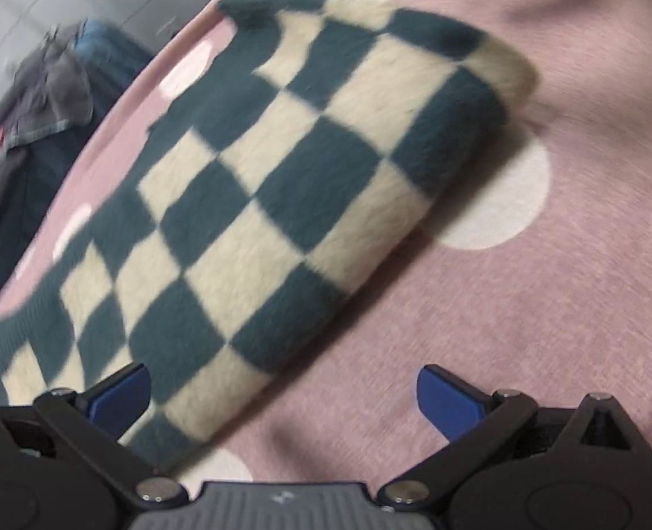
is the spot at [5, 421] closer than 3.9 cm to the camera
Nope.

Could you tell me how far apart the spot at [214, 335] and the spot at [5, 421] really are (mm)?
100

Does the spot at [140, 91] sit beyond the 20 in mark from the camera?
Nope.

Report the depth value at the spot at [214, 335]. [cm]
16.8

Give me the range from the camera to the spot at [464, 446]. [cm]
7.5

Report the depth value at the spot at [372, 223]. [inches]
6.2

